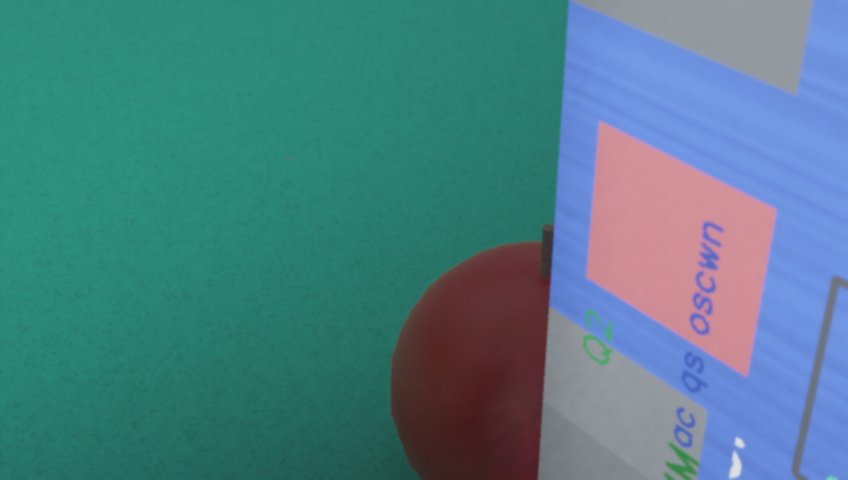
The surface at (x=366, y=402) vs the surface at (x=837, y=198): how much deeper into the scene is the first in cm?
=> 16.9
what's the gap in depth from the surface at (x=735, y=239) to the surface at (x=545, y=311)
In cm, please.
=> 9.4
Could you estimate how far the surface at (x=685, y=177) is from the camera in cm?
=> 13.7
Need to know if the surface at (x=759, y=92) is further from the camera than the surface at (x=190, y=274).
=> no
how far between the surface at (x=190, y=274) and the surface at (x=735, y=239)
In cm, please.
=> 22.2
Work out how far the surface at (x=837, y=198) is from the surface at (x=759, y=92). In cm, please.
=> 1.3
